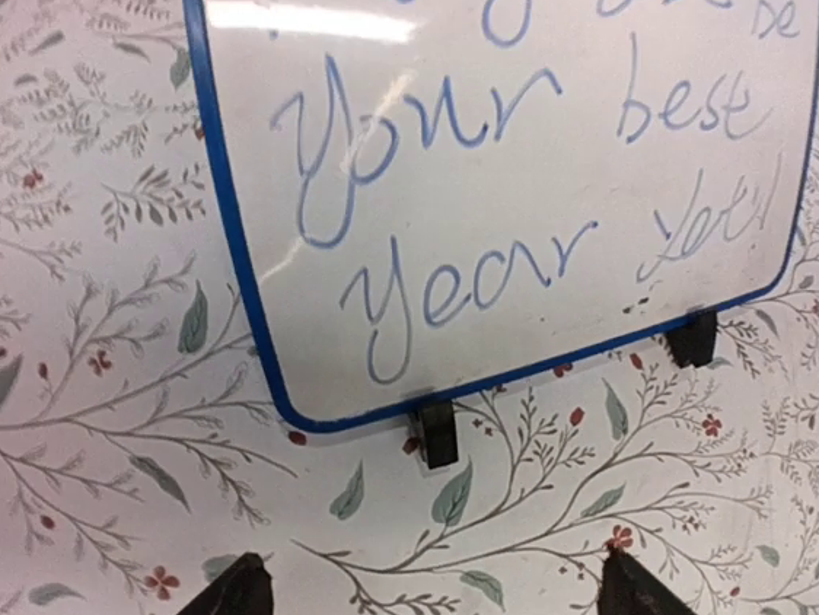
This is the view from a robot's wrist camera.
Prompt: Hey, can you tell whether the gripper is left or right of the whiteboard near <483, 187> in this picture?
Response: Left

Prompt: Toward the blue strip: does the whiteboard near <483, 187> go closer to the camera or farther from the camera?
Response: Closer

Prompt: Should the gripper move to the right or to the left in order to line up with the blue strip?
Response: Left

